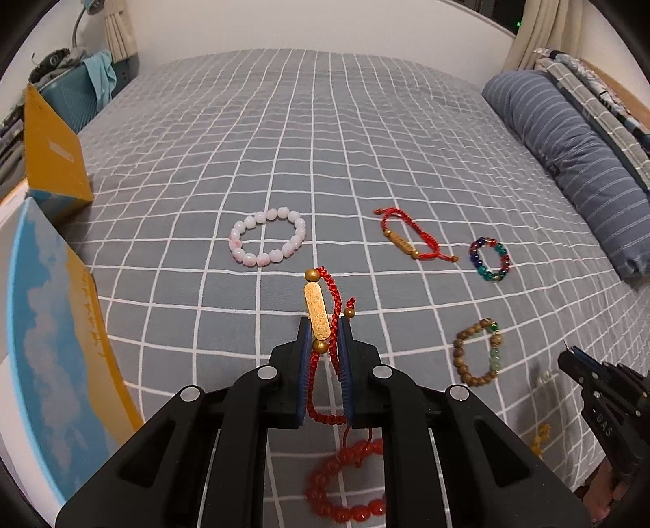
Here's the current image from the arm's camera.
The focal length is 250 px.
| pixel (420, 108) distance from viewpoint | 54 cm. |
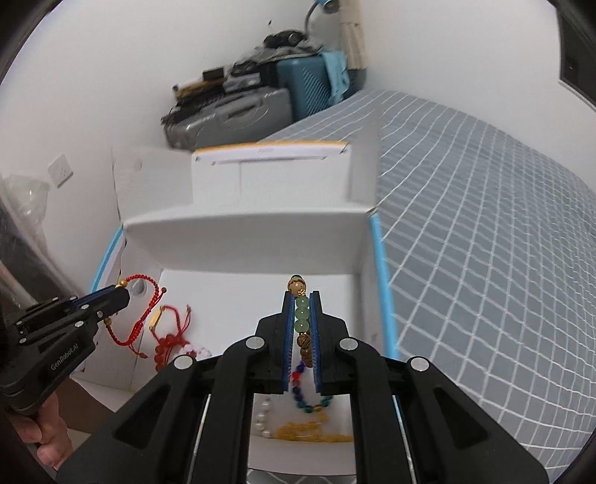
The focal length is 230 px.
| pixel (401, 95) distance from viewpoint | 83 cm. |
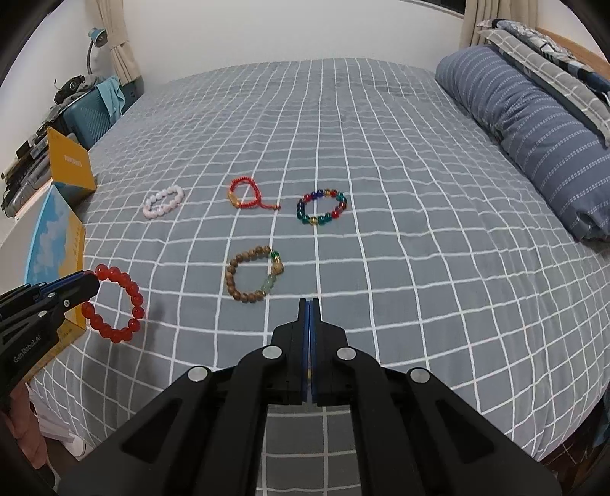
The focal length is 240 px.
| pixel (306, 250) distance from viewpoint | 25 cm. |
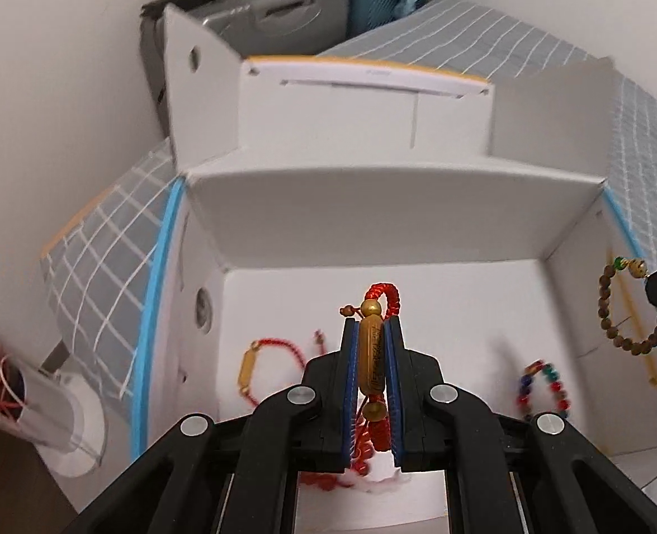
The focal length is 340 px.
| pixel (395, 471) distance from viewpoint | 22 cm. |
